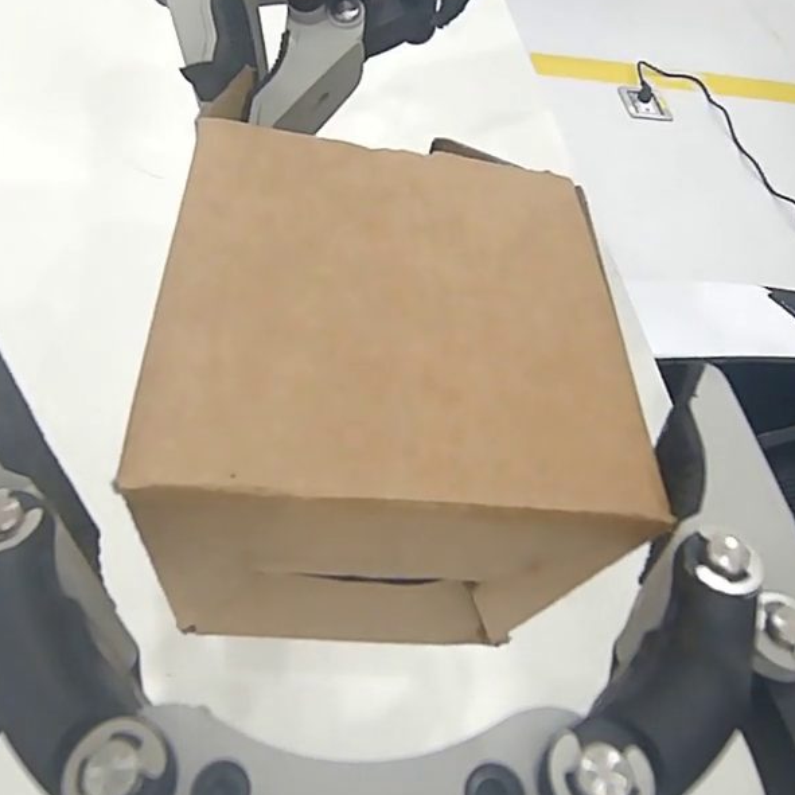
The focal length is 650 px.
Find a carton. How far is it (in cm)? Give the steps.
Pixel: (390, 334)
Endpoints: (141, 369), (650, 436)
Span in the image = sqrt((650 - 141)**2 + (436 - 369)**2) = 513 px
Physical span ~ 7.4 cm
Depth = focal length * physical span / span in the image = 650 * 7.4 / 513 = 9.4 cm
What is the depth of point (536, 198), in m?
0.12
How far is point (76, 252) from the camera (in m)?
0.35
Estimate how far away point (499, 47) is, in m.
0.56
